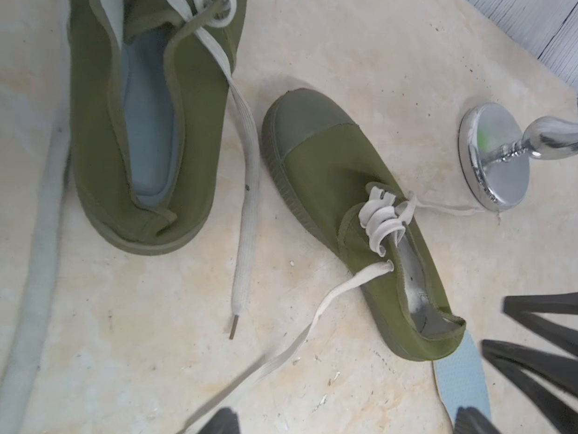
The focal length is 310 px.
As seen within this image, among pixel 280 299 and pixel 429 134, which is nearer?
pixel 280 299

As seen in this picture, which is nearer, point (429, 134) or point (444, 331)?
point (444, 331)

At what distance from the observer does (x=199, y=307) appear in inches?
9.28

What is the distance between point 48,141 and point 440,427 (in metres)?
0.411

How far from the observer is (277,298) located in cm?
26.0

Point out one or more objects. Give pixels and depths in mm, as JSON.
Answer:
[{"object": "fitted insole", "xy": [149, 104], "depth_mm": 198}]

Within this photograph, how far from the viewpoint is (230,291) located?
0.808 ft

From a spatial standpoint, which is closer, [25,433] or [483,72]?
[25,433]

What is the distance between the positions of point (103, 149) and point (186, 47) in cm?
7.1

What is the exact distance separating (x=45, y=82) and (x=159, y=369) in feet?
0.604

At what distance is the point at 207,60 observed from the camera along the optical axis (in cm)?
20.9

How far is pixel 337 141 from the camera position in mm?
260

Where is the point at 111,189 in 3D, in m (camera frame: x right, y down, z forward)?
(-0.092, -0.013, 0.184)

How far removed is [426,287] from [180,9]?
0.852 feet

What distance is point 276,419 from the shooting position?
0.789 ft

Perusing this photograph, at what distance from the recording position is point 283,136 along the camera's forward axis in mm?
253

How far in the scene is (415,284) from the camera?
0.857ft

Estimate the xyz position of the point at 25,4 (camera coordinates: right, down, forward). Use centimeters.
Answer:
(-15.9, -12.1, 23.1)
